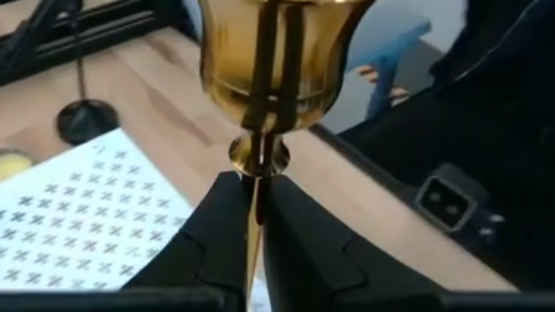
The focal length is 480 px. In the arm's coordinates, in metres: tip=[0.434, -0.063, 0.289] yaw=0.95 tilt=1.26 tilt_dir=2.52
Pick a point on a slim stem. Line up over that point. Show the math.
Slim stem: pixel (258, 157)
Spot straight below the gripper: (254, 193)
Offset right in the image ~ 0.000 m
Offset up in the image ~ -0.003 m
Image right, in the arm's axes = (cos(yaw), sin(yaw)) = (cos(0.95), sin(0.95)) = (0.582, 0.813)
Image up, in the arm's axes = (-sin(yaw), cos(yaw)) = (-0.813, 0.582)
Move = offset right * image right + offset up * image up = 0.000 * (0.582, 0.813) + (-0.003) * (-0.813, 0.582) = (0.002, -0.002) m
Target = tip + move = (0.434, -0.063) + (0.002, -0.002) = (0.436, -0.065) m
Length of the move = sqrt(0.002**2 + (-0.002)**2) = 0.003 m
Already lined up (within 0.02 m)? 0.003 < 0.02, so yes
